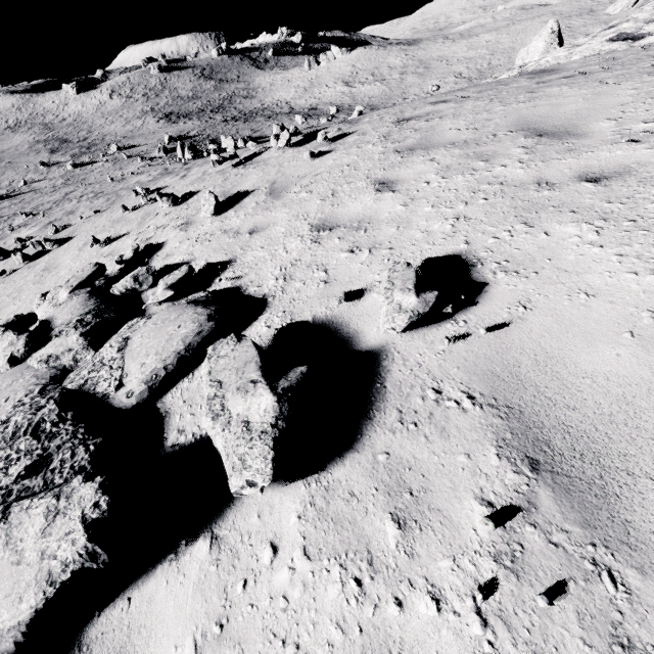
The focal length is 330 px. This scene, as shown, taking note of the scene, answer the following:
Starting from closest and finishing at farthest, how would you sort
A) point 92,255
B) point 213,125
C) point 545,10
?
point 92,255
point 213,125
point 545,10

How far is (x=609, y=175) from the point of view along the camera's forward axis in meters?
3.00

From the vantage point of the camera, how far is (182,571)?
1915mm

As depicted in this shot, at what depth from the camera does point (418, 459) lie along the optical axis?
1.84 meters

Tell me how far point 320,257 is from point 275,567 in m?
2.96

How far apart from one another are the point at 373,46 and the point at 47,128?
70588 millimetres

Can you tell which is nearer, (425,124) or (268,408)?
(268,408)

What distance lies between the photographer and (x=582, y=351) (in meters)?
1.94

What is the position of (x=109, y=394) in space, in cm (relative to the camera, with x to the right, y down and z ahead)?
(-207, 65, 312)

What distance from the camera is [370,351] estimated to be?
2.53 metres

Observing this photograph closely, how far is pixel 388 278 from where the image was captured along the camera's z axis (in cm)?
261

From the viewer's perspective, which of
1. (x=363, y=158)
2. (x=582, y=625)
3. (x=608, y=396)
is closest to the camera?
(x=582, y=625)

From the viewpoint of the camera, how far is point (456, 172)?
4.08 metres

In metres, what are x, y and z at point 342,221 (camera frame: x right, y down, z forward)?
(0.20, -1.37, 4.22)

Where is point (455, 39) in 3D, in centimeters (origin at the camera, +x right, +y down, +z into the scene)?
(2413, -5413, 6153)

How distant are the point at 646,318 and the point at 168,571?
10.6 ft

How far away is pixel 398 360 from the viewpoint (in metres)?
2.37

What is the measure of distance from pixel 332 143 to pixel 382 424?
6991 mm

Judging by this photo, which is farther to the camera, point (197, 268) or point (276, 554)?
point (197, 268)

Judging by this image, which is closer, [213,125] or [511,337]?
[511,337]

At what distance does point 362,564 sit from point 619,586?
103 centimetres

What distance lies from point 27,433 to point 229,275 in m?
2.59

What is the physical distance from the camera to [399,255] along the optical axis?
128 inches
